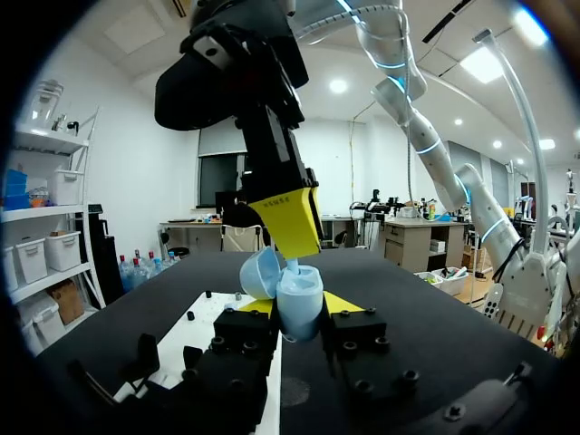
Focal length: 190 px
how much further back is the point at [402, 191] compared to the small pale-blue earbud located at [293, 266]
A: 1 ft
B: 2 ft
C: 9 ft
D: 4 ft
C
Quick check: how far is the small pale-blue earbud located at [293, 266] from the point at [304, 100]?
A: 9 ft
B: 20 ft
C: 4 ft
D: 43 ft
A
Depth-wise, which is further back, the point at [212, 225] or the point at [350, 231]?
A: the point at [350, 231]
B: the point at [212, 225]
A
